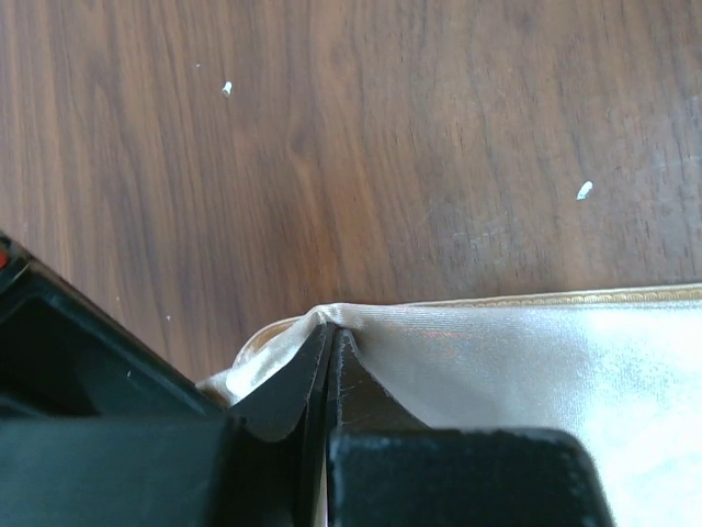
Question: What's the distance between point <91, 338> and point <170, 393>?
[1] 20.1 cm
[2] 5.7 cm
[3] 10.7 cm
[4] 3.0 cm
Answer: [4] 3.0 cm

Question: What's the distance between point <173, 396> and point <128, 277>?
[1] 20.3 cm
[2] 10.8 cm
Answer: [2] 10.8 cm

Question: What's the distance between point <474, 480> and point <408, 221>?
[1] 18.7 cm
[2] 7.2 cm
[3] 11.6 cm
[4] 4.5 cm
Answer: [3] 11.6 cm

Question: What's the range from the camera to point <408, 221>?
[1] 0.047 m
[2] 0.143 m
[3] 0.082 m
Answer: [2] 0.143 m

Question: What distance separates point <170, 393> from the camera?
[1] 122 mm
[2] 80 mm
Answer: [1] 122 mm

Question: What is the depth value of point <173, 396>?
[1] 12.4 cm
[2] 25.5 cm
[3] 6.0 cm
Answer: [1] 12.4 cm

